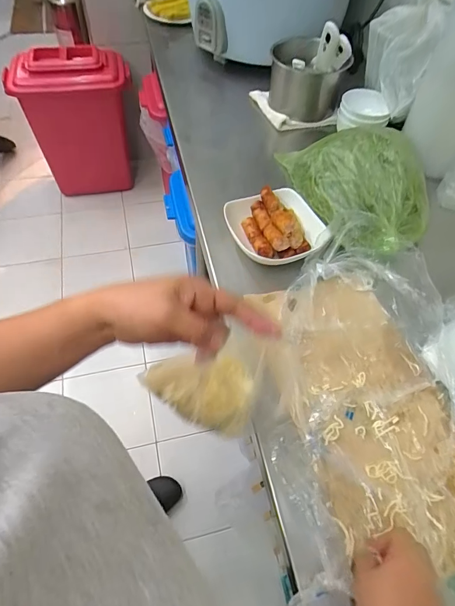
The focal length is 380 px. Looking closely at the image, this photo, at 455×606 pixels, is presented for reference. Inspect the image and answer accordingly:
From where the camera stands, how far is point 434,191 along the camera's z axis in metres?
0.746

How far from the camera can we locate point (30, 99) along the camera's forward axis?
1.482 meters

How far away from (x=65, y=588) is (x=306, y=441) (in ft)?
1.117

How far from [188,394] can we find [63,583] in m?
0.257

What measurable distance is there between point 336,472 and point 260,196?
0.434 m

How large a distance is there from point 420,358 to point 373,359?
0.224 ft

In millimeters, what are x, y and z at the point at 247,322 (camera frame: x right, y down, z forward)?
(18, 18, 346)

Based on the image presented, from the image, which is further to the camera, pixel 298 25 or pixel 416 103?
pixel 298 25

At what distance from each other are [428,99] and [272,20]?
0.455 meters

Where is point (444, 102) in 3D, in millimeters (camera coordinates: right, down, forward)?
(405, -374, 712)

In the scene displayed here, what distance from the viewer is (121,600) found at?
16.3 cm

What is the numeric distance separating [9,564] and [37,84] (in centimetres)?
168.1

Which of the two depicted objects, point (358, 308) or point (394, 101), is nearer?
point (358, 308)

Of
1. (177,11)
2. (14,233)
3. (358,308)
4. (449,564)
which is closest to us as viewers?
(449,564)

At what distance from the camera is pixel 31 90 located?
1.433m

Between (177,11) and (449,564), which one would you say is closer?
(449,564)

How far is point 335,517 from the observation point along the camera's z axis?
0.418m

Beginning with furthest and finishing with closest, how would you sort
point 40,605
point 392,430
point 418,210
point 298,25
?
point 298,25, point 418,210, point 392,430, point 40,605

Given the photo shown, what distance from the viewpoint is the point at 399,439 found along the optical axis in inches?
18.60

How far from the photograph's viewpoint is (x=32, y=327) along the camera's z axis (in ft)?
1.098

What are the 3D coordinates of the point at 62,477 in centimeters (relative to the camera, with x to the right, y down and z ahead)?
(-8.1, 8.5, 18.6)

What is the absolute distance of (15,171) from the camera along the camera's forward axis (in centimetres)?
182.1

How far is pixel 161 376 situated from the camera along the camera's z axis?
44.9 cm
